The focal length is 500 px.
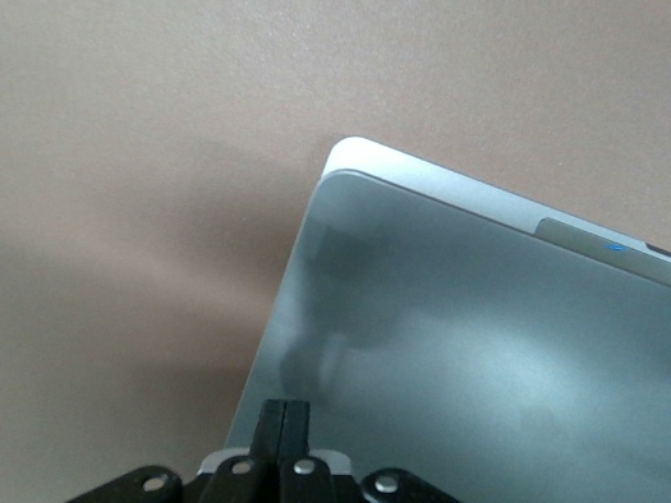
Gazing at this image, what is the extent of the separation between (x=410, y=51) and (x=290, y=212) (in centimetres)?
7.6

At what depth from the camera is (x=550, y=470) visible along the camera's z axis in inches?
8.44

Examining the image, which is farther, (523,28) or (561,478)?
(561,478)

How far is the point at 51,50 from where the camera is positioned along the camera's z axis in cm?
18.4

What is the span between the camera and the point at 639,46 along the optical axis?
0.182 meters

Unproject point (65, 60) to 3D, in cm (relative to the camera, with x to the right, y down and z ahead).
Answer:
(-10.4, -7.4, 18.5)

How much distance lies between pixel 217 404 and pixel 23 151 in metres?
0.133

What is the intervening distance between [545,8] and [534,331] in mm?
122

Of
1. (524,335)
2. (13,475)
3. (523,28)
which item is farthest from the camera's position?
(13,475)

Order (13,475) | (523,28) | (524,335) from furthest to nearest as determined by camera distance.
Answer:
(13,475), (524,335), (523,28)

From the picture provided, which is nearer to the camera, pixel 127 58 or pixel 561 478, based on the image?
pixel 127 58

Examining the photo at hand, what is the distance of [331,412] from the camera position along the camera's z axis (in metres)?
0.210

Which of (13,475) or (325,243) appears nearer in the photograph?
(325,243)

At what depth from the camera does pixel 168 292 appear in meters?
0.206

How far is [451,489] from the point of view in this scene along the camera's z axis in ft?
0.713

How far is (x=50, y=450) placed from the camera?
0.733 ft

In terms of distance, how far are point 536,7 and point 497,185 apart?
0.215 ft

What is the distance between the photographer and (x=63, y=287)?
206 millimetres

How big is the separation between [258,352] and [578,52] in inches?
6.64

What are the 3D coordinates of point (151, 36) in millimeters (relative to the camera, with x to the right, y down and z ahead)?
(-70, -82, 183)

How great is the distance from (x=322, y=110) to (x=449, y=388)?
0.405ft

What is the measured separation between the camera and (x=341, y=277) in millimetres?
197

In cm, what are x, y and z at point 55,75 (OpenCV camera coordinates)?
(-10.9, -6.9, 18.7)
